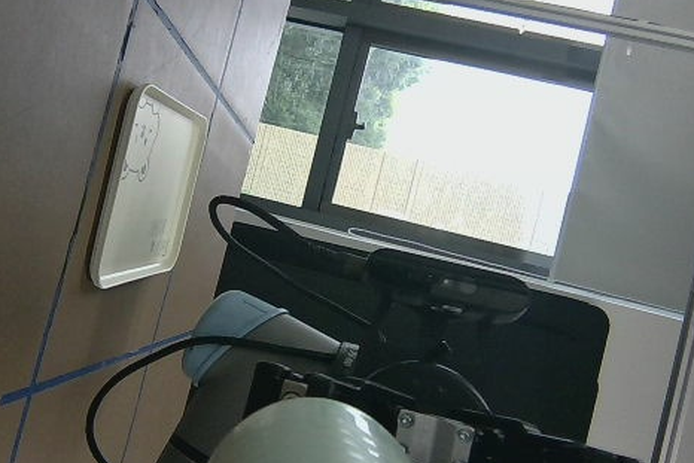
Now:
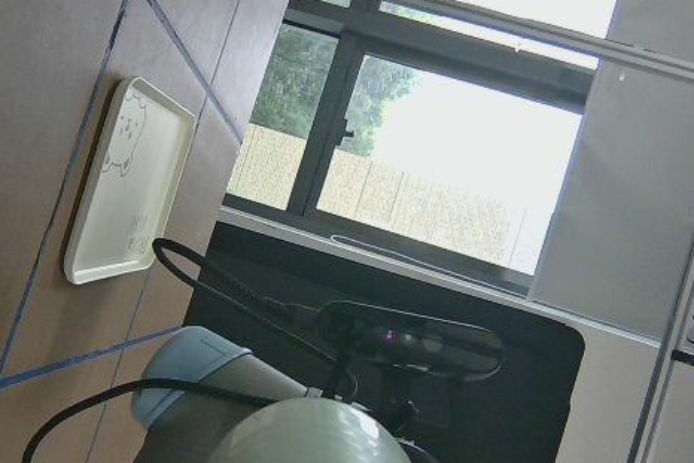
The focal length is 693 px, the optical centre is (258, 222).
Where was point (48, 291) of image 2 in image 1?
[77, 296]
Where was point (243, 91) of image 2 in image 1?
[252, 92]
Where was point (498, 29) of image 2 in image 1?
[501, 12]
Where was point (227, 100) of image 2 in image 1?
[236, 101]
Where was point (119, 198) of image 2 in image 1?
[139, 203]
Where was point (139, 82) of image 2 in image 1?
[151, 89]
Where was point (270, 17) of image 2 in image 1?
[273, 16]
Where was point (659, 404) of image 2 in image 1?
[685, 375]
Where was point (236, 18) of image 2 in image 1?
[240, 20]
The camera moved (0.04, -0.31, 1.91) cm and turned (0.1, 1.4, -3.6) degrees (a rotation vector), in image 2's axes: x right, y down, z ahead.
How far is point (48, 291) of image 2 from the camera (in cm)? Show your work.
In image 1: (77, 296)
Lens distortion: small
Corrected for the turn = (77, 296) rotated by (-0.1, -1.4, 3.6) degrees = (54, 286)
Disparity in x = 54 - 48 = 6 px, too small to triangulate
Estimated depth ≈ 67.3 cm
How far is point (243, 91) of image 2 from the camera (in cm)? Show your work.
In image 1: (252, 92)
Lens distortion: small
Corrected for the turn = (252, 92) rotated by (-0.1, -1.4, 3.6) degrees = (243, 93)
Disparity in y = 93 - 91 = 2 px, too small to triangulate
Estimated depth ≈ 129.0 cm
